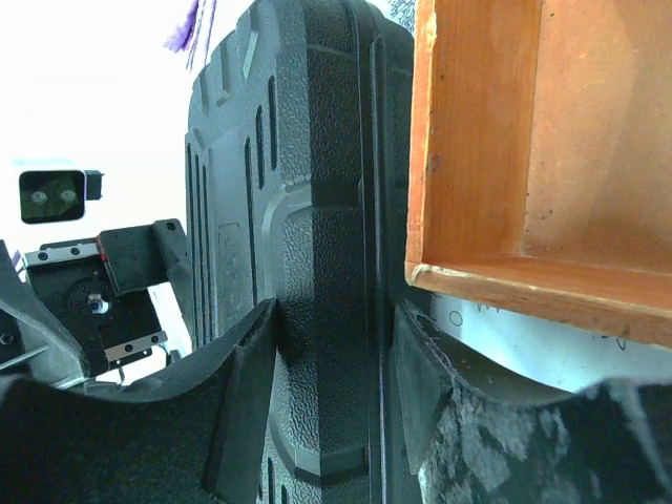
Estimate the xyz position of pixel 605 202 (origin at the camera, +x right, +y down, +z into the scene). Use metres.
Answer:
(0.072, -0.015, 0.110)

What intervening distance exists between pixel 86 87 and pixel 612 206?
2.352 feet

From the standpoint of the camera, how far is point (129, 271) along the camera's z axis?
0.310 metres

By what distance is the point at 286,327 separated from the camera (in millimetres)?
119

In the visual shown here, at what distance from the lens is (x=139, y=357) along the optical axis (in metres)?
0.306

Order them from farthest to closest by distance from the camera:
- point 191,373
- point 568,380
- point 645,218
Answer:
1. point 568,380
2. point 645,218
3. point 191,373

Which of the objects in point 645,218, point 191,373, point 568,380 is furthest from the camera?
point 568,380

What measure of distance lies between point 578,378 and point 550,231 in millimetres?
45

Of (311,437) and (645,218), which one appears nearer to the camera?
(645,218)

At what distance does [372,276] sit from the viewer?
129mm

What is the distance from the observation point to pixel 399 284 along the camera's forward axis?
0.450 ft

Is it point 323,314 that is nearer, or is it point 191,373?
point 191,373

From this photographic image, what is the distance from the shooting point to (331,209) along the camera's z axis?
122 millimetres

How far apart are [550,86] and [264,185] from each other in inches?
3.72

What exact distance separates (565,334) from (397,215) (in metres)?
0.063

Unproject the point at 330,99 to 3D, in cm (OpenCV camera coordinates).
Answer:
(-0.3, -4.6, 12.1)

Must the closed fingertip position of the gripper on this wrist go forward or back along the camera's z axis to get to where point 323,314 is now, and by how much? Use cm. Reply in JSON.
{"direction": "back", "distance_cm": 2.6}

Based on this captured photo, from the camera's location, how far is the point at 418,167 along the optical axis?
4.17 inches

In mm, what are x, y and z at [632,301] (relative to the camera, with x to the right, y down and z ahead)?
(50, 8, 69)

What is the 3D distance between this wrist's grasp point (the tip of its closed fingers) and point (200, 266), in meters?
0.102

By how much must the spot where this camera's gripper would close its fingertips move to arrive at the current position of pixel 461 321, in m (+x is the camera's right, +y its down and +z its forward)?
(0.047, 0.006, 0.009)

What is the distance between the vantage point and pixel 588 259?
114mm

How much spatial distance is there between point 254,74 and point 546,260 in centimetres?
11.5

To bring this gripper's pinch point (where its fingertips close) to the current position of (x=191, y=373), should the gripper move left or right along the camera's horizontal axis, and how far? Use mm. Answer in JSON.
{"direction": "left", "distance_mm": 29}

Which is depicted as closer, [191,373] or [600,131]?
[191,373]

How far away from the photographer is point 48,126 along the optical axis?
0.604 meters

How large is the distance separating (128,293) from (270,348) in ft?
0.853
